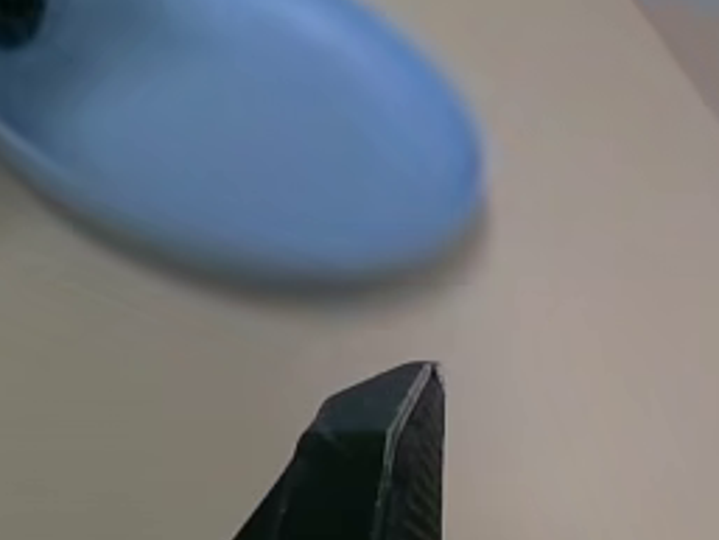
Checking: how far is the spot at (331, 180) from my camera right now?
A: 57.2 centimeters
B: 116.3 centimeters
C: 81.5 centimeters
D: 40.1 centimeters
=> D: 40.1 centimeters
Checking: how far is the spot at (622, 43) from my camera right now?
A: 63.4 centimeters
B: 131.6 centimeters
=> A: 63.4 centimeters
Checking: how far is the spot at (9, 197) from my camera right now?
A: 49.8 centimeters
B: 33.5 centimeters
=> B: 33.5 centimeters
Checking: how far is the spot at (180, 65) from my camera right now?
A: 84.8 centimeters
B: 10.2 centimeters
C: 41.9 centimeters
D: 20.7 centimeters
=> C: 41.9 centimeters
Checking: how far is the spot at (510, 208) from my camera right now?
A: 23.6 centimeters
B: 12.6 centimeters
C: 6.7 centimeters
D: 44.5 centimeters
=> D: 44.5 centimeters
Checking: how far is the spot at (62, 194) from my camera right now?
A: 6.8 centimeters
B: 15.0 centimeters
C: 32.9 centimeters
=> C: 32.9 centimeters
